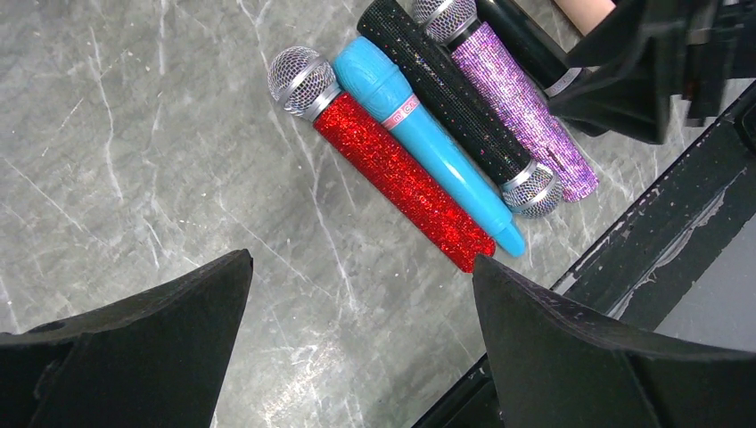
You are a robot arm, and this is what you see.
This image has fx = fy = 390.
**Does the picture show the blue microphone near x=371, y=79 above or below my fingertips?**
The blue microphone near x=371, y=79 appears above the fingertips in the picture.

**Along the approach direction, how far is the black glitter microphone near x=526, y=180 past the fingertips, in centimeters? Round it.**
About 15 cm.

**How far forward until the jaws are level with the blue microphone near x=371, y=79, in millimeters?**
About 189 mm, forward only.

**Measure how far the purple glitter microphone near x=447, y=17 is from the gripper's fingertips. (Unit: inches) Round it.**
10 in, roughly.

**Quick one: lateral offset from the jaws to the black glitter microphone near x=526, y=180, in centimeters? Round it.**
13 cm to the right, roughly.

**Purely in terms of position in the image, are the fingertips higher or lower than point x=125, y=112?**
In the image, the fingertips appear lower than point x=125, y=112.

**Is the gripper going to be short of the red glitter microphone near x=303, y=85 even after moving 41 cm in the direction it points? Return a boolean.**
false

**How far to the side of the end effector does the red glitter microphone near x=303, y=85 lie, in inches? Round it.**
About 2 in to the left, I think.

